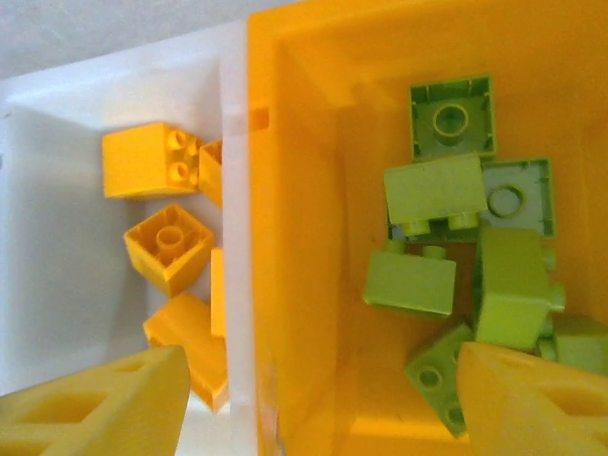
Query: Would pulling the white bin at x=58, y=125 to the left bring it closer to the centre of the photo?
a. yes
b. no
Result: b.
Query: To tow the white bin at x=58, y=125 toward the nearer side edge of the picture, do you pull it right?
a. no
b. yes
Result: a.
